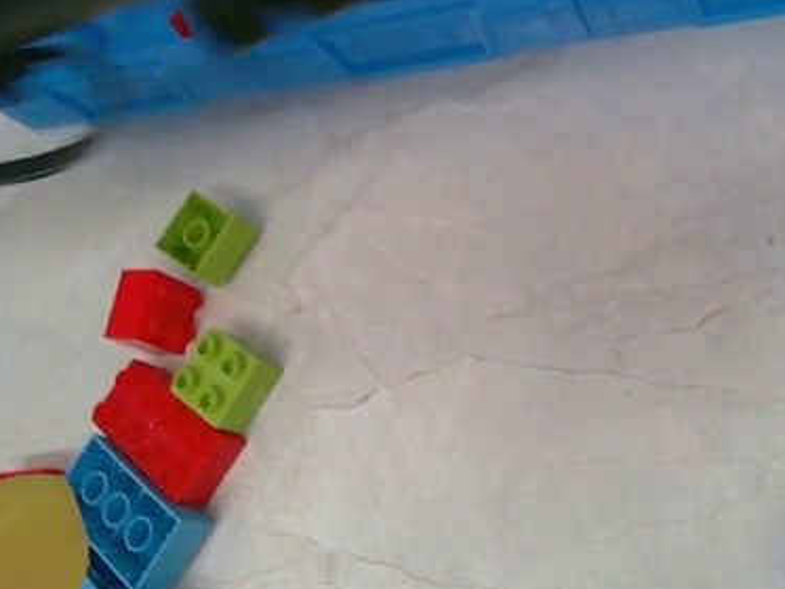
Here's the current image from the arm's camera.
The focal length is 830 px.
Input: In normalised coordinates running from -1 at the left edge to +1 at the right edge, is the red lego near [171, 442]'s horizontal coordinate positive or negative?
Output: Negative.
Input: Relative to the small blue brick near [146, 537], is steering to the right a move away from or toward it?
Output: Away from.
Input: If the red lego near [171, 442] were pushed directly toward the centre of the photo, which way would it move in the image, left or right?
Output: Right.
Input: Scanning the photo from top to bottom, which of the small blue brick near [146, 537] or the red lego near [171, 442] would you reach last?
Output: The small blue brick.
